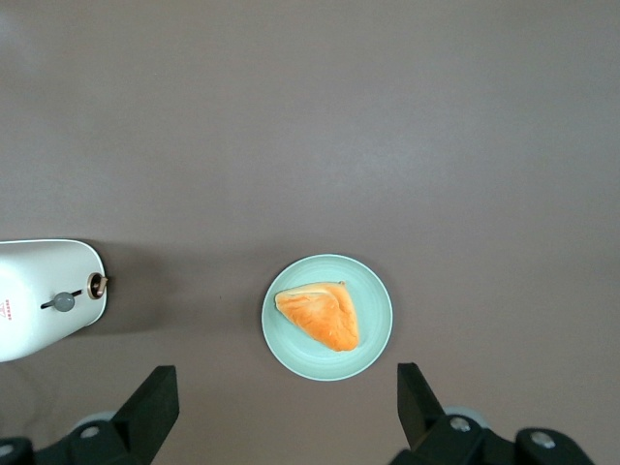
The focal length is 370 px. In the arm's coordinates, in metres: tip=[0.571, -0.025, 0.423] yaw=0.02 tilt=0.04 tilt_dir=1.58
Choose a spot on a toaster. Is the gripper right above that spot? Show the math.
Toaster: pixel (44, 301)
Where the gripper would land: (309, 242)
Error right in the image: about -0.314 m
Error up in the image: about -0.048 m
Image right, in the arm's axes = (cos(yaw), sin(yaw)) = (cos(0.02), sin(0.02)) = (1.000, 0.020)
Image up, in the arm's axes = (-sin(yaw), cos(yaw)) = (-0.020, 1.000)
Move = error right * image right + error up * image up = -0.314 * (1.000, 0.020) + (-0.048) * (-0.020, 1.000) = (-0.313, -0.054) m
Target = tip + move = (0.571, -0.025) + (-0.313, -0.054) = (0.258, -0.079) m
Distance to move = sqrt((-0.313)^2 + (-0.054)^2) = 0.318 m
Lined up (within 0.02 m)? 0.318 >= 0.02, so no
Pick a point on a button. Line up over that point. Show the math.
Button: pixel (66, 303)
Where the gripper would land: (309, 242)
Error right in the image: about -0.297 m
Error up in the image: about -0.055 m
Image right, in the arm's axes = (cos(yaw), sin(yaw)) = (cos(0.02), sin(0.02)) = (1.000, 0.020)
Image up, in the arm's axes = (-sin(yaw), cos(yaw)) = (-0.020, 1.000)
Move = error right * image right + error up * image up = -0.297 * (1.000, 0.020) + (-0.055) * (-0.020, 1.000) = (-0.296, -0.061) m
Target = tip + move = (0.571, -0.025) + (-0.296, -0.061) = (0.275, -0.086) m
Distance to move = sqrt((-0.296)^2 + (-0.061)^2) = 0.302 m
Lined up before the move (within 0.02 m)? 0.302 >= 0.02, so no
